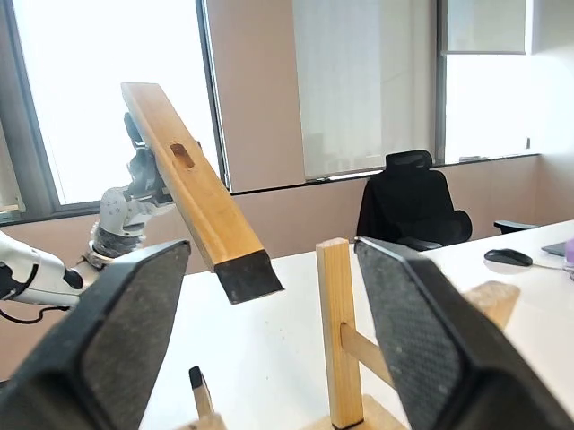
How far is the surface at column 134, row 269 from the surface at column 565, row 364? roughly 22.5 inches
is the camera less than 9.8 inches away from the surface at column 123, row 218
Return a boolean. false
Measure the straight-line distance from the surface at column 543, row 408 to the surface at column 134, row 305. roughly 3.3 inches
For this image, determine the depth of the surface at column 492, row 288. roughly 6.4 inches
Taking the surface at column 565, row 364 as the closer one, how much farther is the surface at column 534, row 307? roughly 5.6 inches
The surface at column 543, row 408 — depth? roughly 1.7 inches
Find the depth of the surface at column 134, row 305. roughly 2.7 inches
